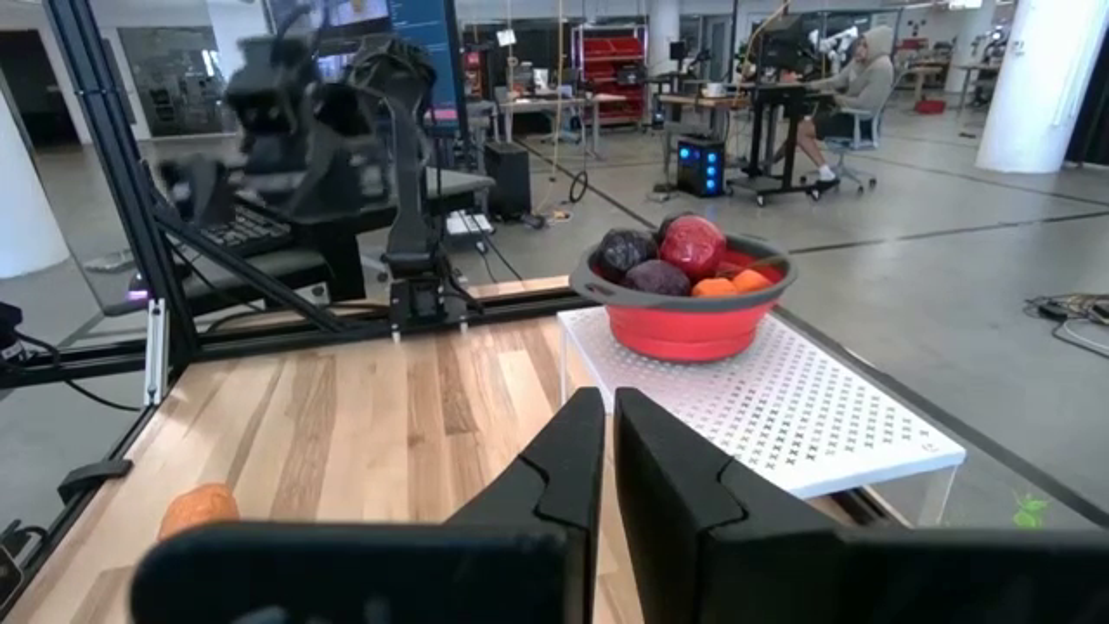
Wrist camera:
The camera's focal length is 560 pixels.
Q: Distance between the red bowl near 671,328 and the red ball near 695,243 please
1. 4.4 centimetres 2. 2.2 centimetres 3. 8.9 centimetres
A: 3
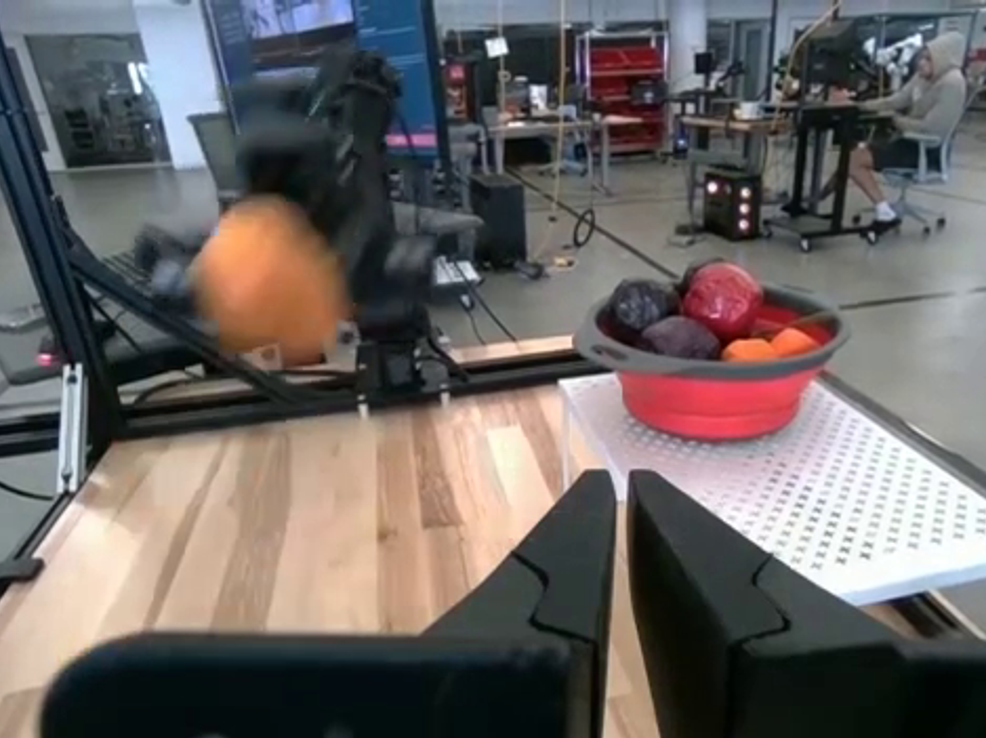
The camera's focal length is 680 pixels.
Q: Distance between the red ball near 720,303 and the red bowl near 711,400 please
1. 4.2 centimetres 2. 16.1 centimetres 3. 8.2 centimetres 4. 2.2 centimetres
A: 3
